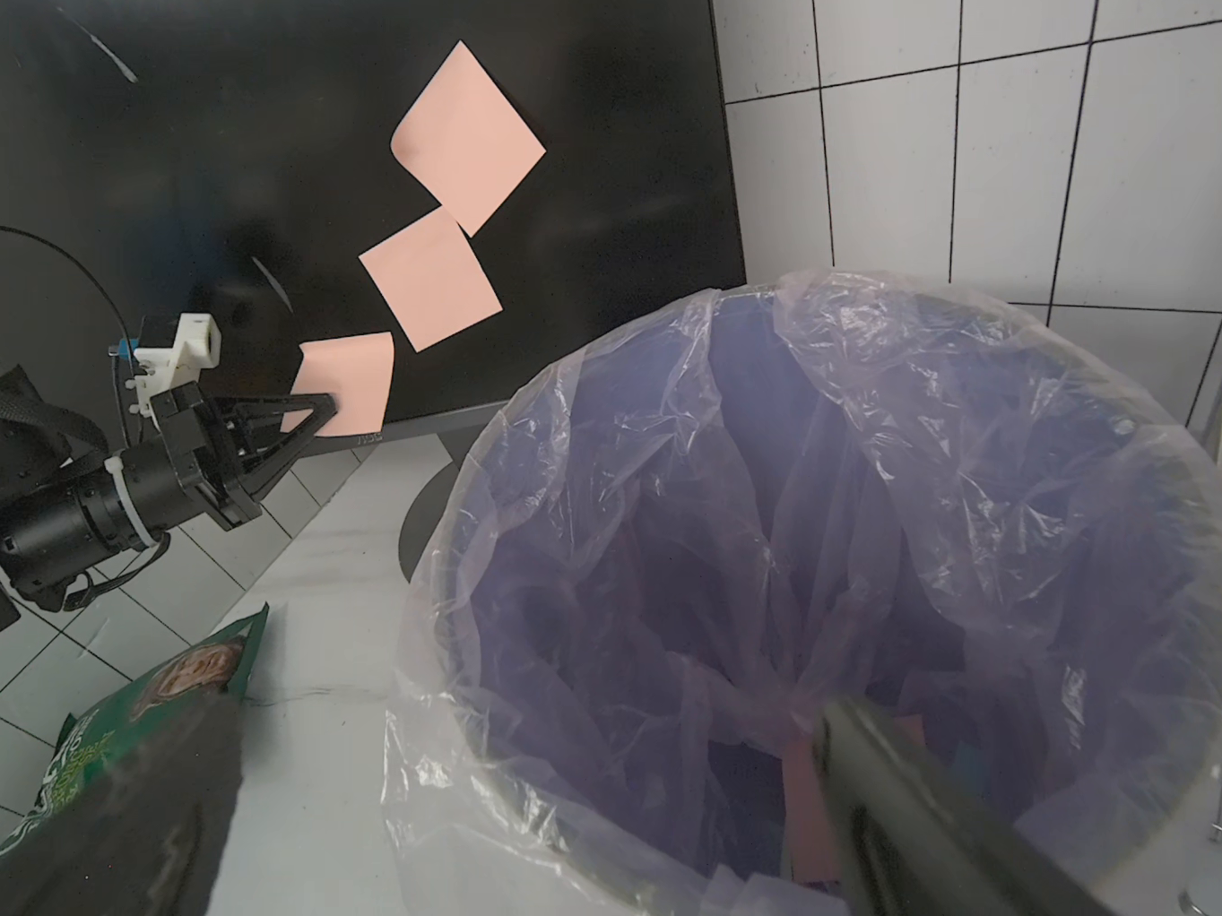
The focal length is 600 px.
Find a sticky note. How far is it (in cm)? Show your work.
Position in the image: (351, 377)
Edges: (292, 389), (391, 382)
Size in pixels = √((391 − 292)² + (389 − 382)²) = 99 px
Real size ≈ 7.3 cm
Distance from the camera = focal length × real size ÷ size in pixels = 600 × 7.3 ÷ 99 = 44.2 cm
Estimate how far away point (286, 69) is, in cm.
37.0
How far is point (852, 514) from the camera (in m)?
0.324
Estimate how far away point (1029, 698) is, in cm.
24.6
